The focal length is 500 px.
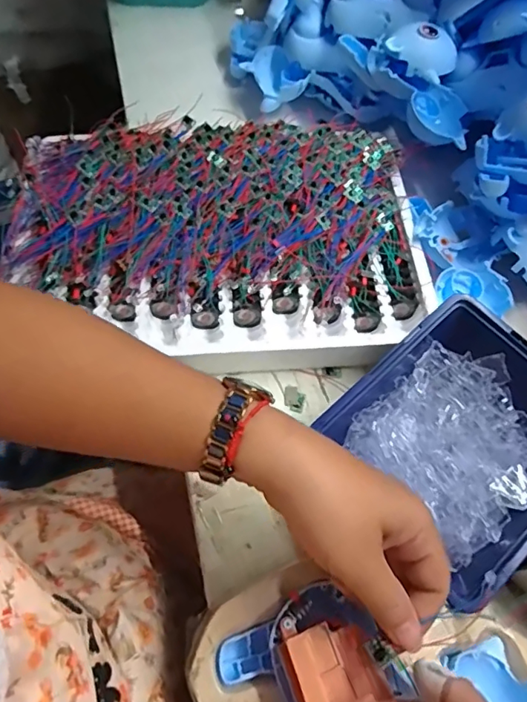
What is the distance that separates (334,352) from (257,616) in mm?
188

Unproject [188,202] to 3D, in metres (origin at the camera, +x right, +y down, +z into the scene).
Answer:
(-0.063, -0.128, 0.423)

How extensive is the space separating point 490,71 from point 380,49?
0.362ft

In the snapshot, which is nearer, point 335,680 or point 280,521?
point 335,680

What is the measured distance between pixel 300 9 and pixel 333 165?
0.20m

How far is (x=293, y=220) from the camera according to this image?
0.42 meters

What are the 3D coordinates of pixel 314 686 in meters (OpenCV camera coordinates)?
(0.026, 0.167, 0.257)

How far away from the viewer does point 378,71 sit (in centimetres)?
44.6

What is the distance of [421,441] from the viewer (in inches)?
14.16

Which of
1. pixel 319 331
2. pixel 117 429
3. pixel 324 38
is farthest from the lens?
pixel 324 38

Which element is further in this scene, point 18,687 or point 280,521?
point 280,521

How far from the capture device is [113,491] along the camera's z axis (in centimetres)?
50.1

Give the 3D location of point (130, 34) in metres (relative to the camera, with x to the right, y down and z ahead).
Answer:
(-0.175, -0.422, 0.646)

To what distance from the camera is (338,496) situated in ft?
0.77

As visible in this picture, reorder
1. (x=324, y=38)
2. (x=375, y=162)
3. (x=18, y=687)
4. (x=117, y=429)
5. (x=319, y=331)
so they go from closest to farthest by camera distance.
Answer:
(x=18, y=687) → (x=117, y=429) → (x=319, y=331) → (x=375, y=162) → (x=324, y=38)

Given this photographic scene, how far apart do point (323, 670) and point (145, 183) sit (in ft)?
1.24

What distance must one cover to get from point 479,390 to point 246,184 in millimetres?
259

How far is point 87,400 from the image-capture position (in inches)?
10.08

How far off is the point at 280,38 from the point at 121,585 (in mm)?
564

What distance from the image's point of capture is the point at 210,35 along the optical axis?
25.66 inches

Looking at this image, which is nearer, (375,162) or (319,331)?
(319,331)

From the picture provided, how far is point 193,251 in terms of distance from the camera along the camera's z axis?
411mm

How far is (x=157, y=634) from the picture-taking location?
0.34 metres
